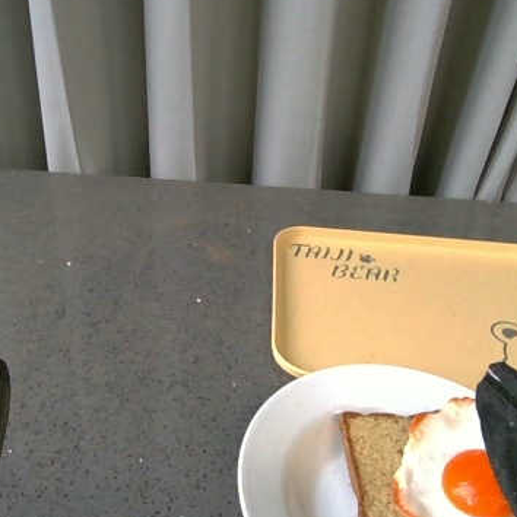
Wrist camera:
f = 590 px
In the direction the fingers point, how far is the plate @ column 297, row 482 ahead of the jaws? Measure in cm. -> 15.9
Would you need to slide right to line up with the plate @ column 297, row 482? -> yes
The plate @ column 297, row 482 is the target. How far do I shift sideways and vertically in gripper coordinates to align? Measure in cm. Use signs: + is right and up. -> (5.9, -22.7)
